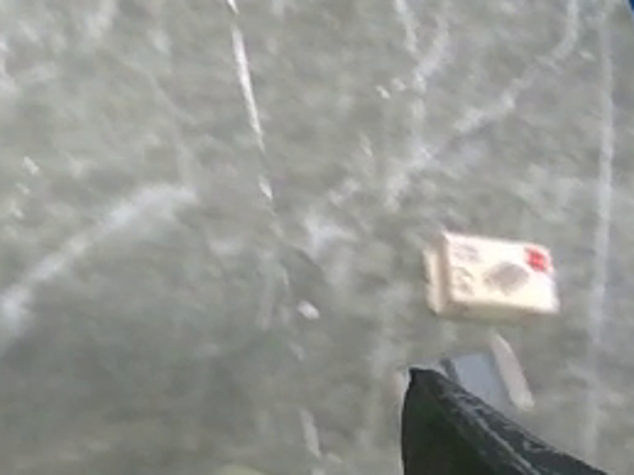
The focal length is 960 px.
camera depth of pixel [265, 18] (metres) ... 0.451
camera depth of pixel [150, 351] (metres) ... 0.366
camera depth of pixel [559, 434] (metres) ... 0.428
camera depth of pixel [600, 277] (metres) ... 0.472
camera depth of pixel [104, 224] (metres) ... 0.379
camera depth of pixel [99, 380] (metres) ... 0.354
